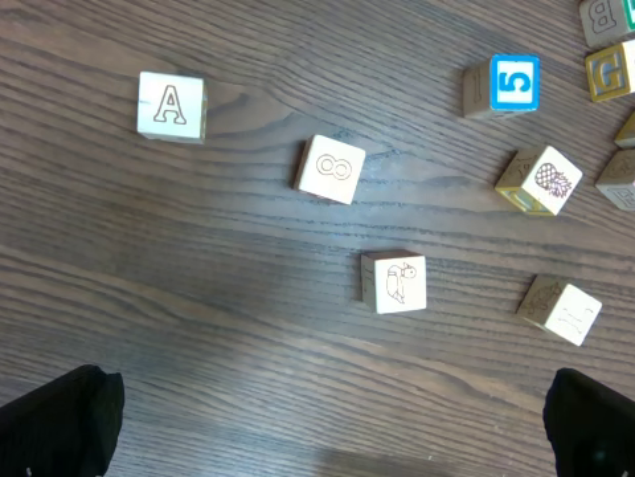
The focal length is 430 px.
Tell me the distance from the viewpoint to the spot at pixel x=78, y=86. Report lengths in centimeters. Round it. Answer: The camera is 23 cm from the spot at pixel x=78, y=86.
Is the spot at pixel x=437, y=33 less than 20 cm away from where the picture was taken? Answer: no
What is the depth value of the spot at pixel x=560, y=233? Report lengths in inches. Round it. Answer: Close to 11 in.
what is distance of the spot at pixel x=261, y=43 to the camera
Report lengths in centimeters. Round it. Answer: 24 cm, roughly.
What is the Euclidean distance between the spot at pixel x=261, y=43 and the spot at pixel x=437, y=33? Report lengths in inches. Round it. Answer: Approximately 4 in.
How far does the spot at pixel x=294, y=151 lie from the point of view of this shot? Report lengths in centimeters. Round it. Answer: 25 cm, roughly.
